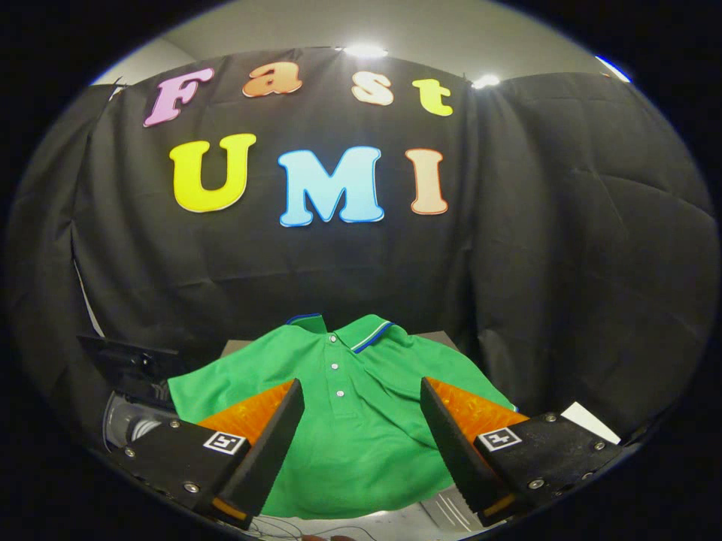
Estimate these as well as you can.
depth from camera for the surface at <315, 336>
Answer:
32.9 centimetres
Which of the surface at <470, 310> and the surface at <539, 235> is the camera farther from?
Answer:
the surface at <470, 310>
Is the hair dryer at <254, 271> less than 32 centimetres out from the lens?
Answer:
no hair dryer visible
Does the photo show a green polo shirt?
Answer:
yes
